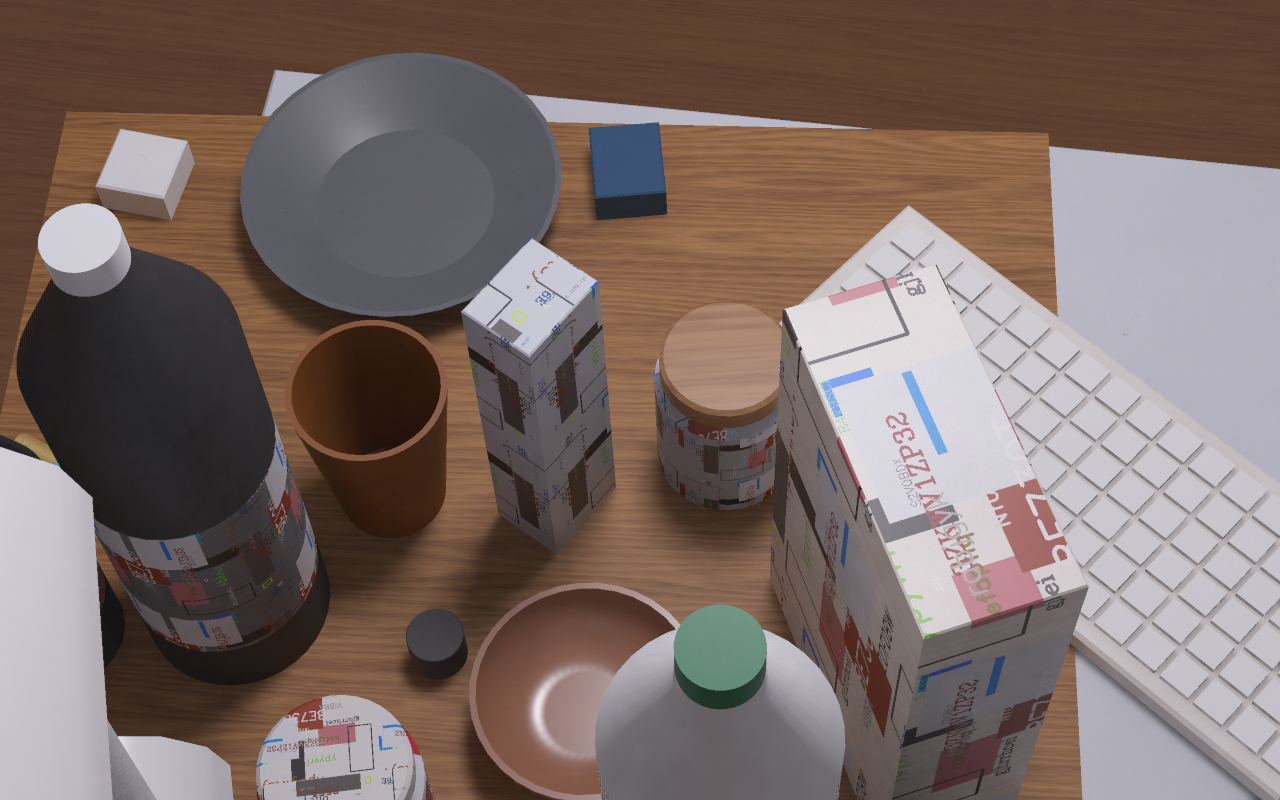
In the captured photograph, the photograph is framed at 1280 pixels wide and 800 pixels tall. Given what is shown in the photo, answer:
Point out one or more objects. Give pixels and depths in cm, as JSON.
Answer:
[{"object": "jar", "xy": [719, 404], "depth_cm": 101.3}, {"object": "cylinder", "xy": [437, 644], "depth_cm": 104.0}]

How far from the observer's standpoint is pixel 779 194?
118.6 centimetres

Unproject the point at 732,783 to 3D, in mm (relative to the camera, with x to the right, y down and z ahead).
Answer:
(31, 128, 750)

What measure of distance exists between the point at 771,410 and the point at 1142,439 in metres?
0.20

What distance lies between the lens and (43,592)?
0.62 m

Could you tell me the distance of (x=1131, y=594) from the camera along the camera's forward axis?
104.7 cm

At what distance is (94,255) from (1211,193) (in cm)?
62.3

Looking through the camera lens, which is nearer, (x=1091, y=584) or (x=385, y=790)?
(x=385, y=790)

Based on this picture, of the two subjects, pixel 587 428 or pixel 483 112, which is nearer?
pixel 587 428

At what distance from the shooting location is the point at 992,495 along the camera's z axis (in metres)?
0.82

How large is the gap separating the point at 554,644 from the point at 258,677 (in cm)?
14.0

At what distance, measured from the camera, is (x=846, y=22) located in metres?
2.02

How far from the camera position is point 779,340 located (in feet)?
3.38

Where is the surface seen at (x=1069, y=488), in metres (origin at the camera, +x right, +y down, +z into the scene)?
(0.206, 0.042, 1.075)

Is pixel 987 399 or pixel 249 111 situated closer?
pixel 987 399

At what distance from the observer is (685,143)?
120.4 centimetres

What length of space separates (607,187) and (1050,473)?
0.27 metres

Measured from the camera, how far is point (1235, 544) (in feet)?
3.47
